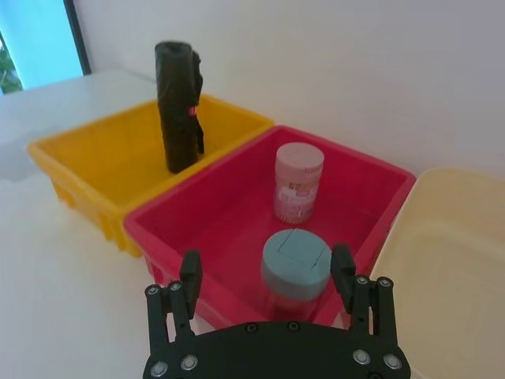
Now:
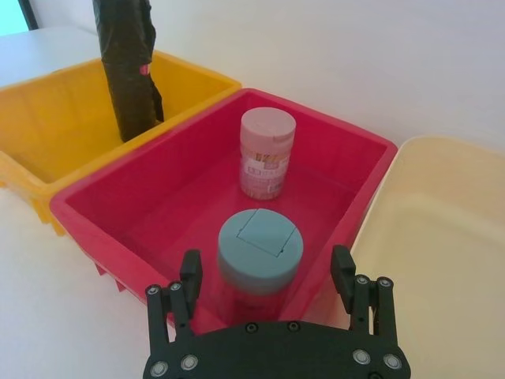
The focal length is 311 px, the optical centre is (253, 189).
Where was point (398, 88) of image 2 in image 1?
[416, 123]
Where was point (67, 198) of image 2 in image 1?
[136, 218]
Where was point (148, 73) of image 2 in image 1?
[195, 114]
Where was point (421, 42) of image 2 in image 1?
[436, 84]
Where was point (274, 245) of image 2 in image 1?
[309, 259]
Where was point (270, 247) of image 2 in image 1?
[305, 260]
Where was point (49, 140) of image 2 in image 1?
[108, 170]
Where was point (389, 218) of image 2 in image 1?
[411, 242]
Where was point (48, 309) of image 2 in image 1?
[114, 313]
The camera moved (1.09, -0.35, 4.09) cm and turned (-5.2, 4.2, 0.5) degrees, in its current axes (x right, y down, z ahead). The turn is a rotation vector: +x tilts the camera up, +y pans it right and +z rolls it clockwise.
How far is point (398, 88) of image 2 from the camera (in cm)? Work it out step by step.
Same point in image 1: (416, 123)
Lens distortion: small
Without the rotation = (416, 123) rotated by (5.2, -4.2, -0.5) degrees = (391, 94)
Parallax in x = 391 - 398 = -7 px, too small to triangulate
Depth by eye ~ 36.1 cm
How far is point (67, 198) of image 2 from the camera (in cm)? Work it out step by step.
Same point in image 1: (136, 218)
Lens distortion: small
Without the rotation = (136, 218) rotated by (5.2, -4.2, -0.5) degrees = (110, 191)
Parallax in x = 110 - 67 = 43 px
Pixels from centre = 110 - 253 = -143 px
Depth = (focal length * move right - pixels from centre * move ahead) / parallax = (311 * 1.09 - (-143) * 4.09) / 43 = (338.99 - (-584.87)) / 43 = 923.86 / 43 = 21.5 cm
